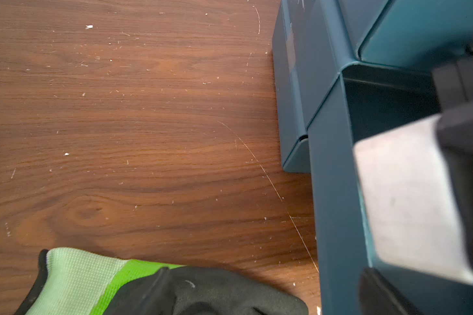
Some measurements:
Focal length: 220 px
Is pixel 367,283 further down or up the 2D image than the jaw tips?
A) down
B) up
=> A
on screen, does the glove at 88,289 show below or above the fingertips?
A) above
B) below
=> B
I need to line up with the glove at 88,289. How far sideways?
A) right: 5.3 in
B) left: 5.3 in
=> B
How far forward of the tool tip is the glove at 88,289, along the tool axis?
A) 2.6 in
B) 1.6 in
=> B
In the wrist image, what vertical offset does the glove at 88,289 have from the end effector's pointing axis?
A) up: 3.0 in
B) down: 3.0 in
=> B
